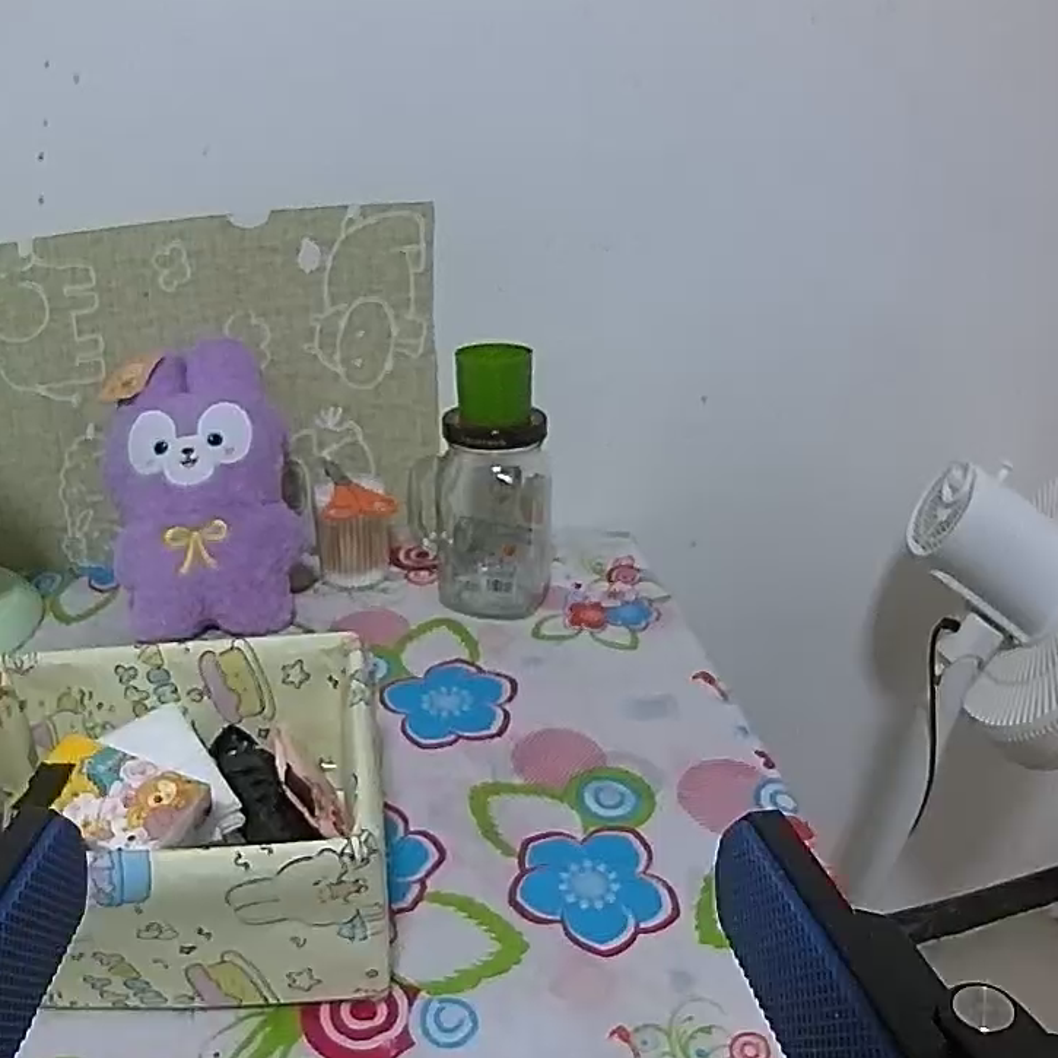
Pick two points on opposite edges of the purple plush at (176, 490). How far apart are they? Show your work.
Real span ≈ 12.6 cm
Edge pixels: (111, 497), (281, 481)
Apparent span = √((281 - 111)² + (497 - 481)²) = 171 px
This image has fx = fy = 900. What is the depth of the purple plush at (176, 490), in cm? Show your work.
Distance from the camera = focal length · real span / apparent span = 900 · 12.6 / 171 = 66.3 cm
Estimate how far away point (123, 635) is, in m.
0.648
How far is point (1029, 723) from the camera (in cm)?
59.7
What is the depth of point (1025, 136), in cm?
61.7
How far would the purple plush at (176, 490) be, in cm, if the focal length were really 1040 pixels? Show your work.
Distance from the camera = focal length · real span / apparent span = 1040 · 12.6 / 171 = 76.6 cm
